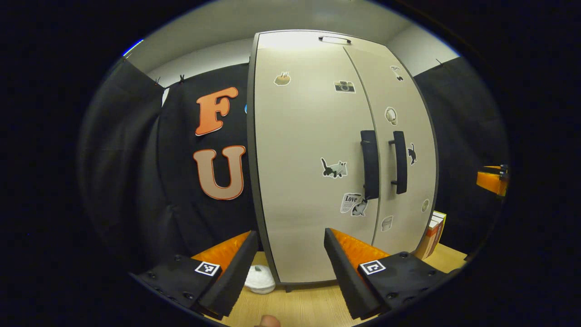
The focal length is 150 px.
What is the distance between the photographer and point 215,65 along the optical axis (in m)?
0.739

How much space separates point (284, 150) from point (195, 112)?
0.763 m

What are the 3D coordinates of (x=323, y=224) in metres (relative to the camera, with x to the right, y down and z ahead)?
(0.072, 0.145, 0.285)

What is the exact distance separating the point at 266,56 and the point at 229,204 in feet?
2.448

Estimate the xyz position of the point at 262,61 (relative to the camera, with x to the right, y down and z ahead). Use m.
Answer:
(-0.070, -0.293, 0.269)

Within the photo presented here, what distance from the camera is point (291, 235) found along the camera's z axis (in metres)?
0.287

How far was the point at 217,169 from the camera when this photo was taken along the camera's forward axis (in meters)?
0.684

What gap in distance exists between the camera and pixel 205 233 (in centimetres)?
68.6

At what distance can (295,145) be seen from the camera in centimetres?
27.6

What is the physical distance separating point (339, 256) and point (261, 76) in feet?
1.240

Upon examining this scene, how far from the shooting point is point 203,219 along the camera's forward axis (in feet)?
2.286

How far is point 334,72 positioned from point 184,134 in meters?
0.835

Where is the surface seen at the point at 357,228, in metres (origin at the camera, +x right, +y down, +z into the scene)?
(0.159, 0.168, 0.285)

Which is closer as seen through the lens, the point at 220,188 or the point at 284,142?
the point at 284,142

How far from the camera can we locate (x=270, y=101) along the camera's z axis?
27.2 centimetres

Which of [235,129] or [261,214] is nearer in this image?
[261,214]

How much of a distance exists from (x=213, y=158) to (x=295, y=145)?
575 millimetres

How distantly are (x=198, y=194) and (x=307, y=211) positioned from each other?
0.690 metres

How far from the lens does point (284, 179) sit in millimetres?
280

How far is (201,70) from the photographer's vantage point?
28.86 inches
